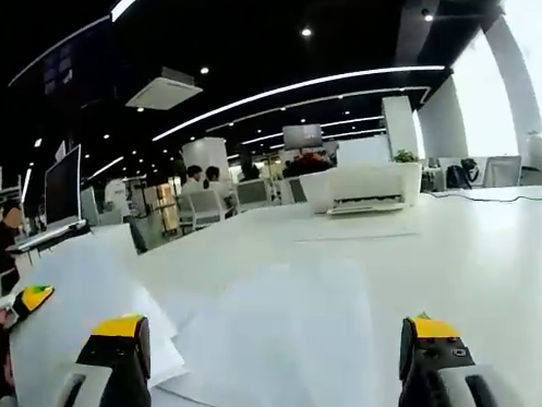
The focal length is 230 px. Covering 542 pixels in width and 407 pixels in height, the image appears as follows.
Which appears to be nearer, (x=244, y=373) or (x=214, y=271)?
(x=244, y=373)

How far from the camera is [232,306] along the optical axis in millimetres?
275

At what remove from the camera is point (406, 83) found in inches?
160.74

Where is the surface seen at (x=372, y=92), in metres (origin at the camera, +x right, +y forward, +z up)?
(2.349, 4.566, 2.644)

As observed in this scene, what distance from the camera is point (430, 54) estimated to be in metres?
2.585

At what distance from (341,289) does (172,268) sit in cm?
35.2

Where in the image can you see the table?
(492, 270)

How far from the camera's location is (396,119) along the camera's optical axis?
4742mm

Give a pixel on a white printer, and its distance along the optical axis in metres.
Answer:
(366, 187), 0.740 metres

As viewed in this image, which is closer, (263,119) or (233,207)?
(233,207)

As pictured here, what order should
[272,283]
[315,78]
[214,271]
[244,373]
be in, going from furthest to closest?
[315,78] > [214,271] > [272,283] > [244,373]

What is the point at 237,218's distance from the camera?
1.009 meters

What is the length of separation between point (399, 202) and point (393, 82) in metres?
4.934

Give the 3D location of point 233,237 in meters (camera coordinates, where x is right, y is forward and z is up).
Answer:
(-0.108, 0.657, -0.098)

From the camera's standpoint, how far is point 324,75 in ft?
11.788

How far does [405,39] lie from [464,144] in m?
2.267

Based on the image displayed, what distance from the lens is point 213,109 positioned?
14.253ft

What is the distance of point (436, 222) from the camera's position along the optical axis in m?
0.454

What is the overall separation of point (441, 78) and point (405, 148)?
79.99 inches

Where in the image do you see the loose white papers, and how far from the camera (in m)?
(290,339), 0.194 m
